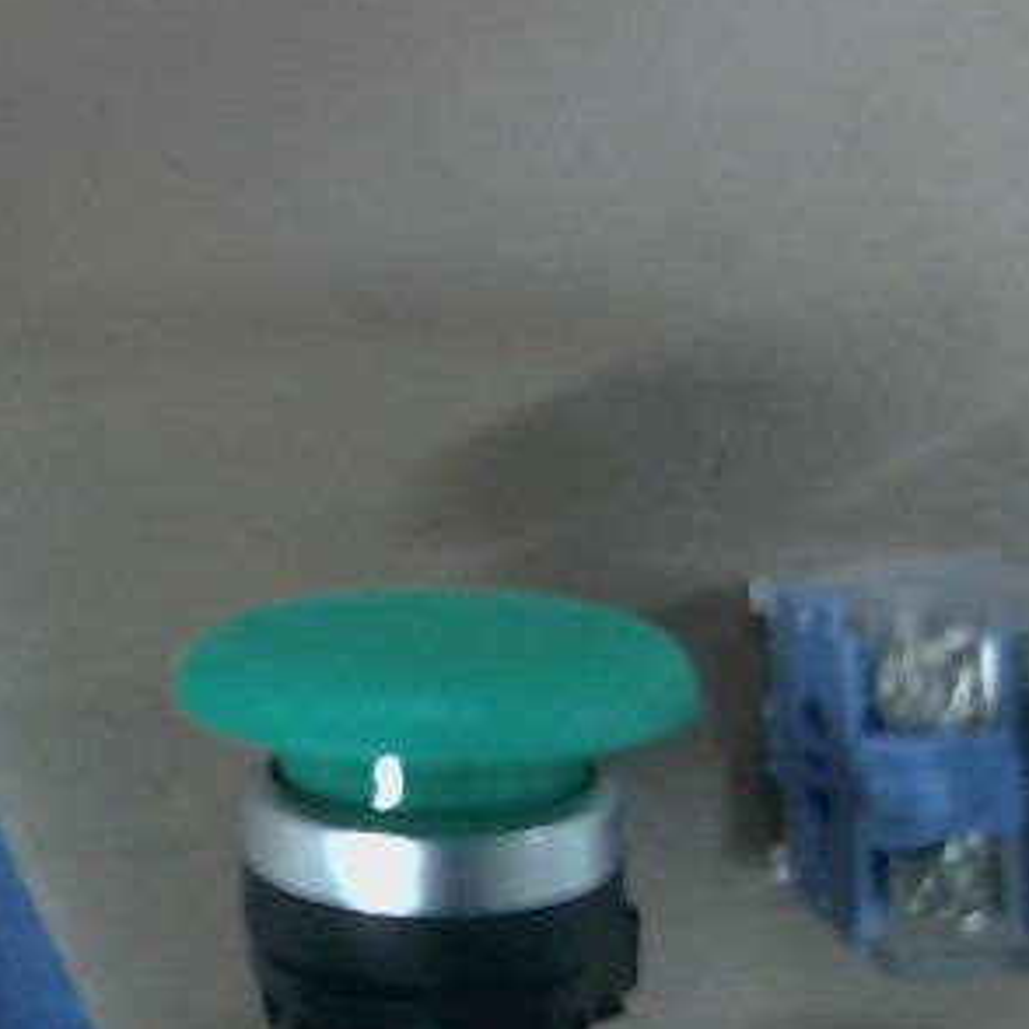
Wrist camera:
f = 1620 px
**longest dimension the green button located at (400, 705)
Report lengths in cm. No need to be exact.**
About 4 cm

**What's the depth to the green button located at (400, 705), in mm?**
About 118 mm

